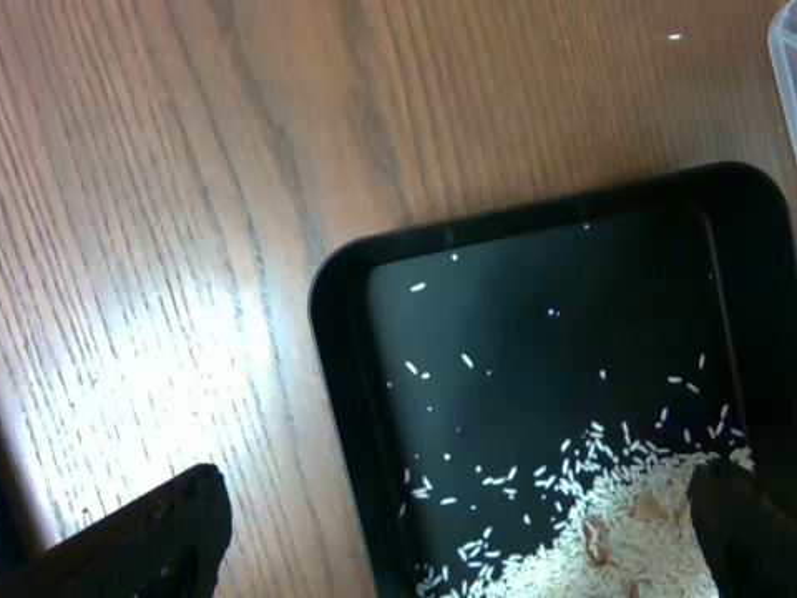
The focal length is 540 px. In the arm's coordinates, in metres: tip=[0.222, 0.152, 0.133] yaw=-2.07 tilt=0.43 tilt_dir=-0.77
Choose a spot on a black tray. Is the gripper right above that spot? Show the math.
Black tray: at (658, 258)
Spot straight below the gripper: (417, 363)
Offset right in the picture: about 0.109 m
Offset up in the picture: about 0.047 m
Picture right, in the arm's axes = (cos(yaw), sin(yaw)) = (cos(-2.07), sin(-2.07)) = (-0.479, -0.878)
Picture up, in the arm's axes = (-sin(yaw), cos(yaw)) = (0.878, -0.479)
Move = offset right * picture right + offset up * picture up = 0.109 * (-0.479, -0.878) + 0.047 * (0.878, -0.479) = (-0.011, -0.118) m
Goal = tip + move = (0.222, 0.152) + (-0.011, -0.118) = (0.211, 0.034) m
Distance to move = sqrt((-0.011)^2 + (-0.118)^2) = 0.119 m
Lined up (within 0.02 m)? 0.119 >= 0.02, so no
